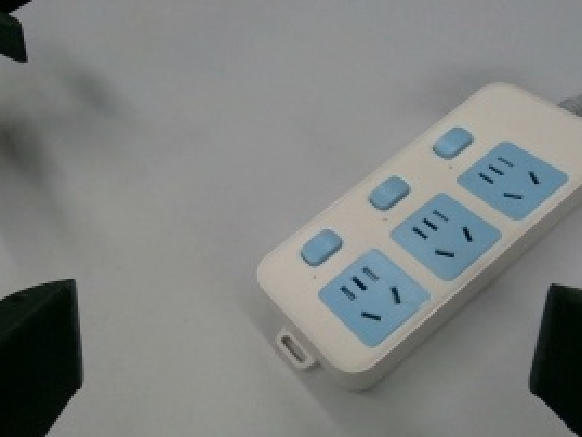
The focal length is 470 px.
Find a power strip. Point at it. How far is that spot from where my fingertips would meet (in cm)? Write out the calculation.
Where the fingertips would meet: pixel (294, 286), depth ≈ 11.2 cm
Power strip: pixel (438, 232), depth ≈ 20.5 cm
Ahead = object depth - fingertip depth = 20.5 - 11.2 = 9.3 cm
Right of the fingertips ≈ 7.0 cm
Down from the fingertips ≈ -1.8 cm
Total distance = √(ahead² + right² + down²) = √(9.3² + 7.0² + (-1.8)²) = 11.8 cm
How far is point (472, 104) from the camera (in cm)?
23.7
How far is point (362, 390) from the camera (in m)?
0.20
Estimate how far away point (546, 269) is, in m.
0.21
